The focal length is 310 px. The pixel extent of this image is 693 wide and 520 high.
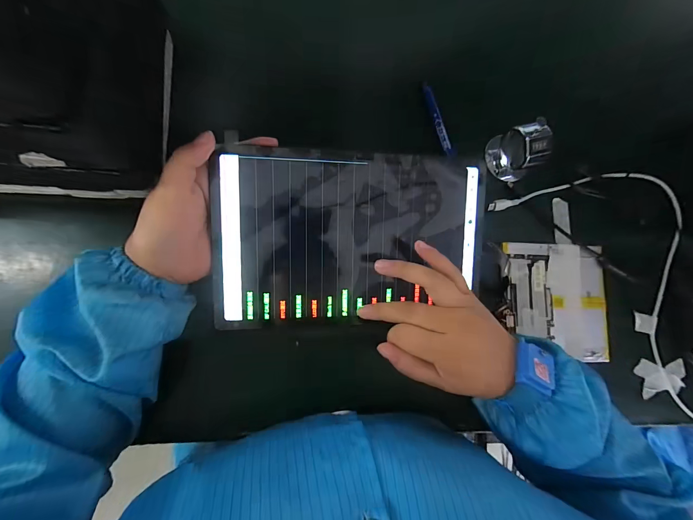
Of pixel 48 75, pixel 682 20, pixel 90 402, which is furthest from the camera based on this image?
pixel 682 20

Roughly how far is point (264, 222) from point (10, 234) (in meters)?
0.231

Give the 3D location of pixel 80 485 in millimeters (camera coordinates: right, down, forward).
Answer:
(-180, 153, 210)

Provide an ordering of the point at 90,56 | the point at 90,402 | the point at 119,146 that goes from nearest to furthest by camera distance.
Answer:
1. the point at 90,56
2. the point at 119,146
3. the point at 90,402

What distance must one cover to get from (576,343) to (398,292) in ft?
0.721

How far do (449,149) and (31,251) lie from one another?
40.8 centimetres

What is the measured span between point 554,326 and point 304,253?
0.283 metres

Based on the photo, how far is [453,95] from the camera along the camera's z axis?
0.948 m

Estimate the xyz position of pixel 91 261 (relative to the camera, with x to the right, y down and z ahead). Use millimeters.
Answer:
(-179, 1, 218)

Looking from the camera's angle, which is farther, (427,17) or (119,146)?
(427,17)

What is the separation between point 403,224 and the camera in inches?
11.02

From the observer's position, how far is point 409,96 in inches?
40.05

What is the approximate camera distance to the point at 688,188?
433 mm

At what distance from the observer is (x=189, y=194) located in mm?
227

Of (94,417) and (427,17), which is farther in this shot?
(427,17)

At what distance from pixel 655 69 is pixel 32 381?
122.1 centimetres

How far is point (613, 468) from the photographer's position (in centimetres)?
24.7

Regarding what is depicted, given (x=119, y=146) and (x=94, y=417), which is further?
(x=94, y=417)

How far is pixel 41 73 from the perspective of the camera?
0.474ft

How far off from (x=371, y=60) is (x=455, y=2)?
27.1cm

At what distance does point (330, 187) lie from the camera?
264 mm

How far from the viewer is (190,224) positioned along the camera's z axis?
235mm

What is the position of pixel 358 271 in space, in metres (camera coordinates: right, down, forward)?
(0.011, 0.010, 0.278)
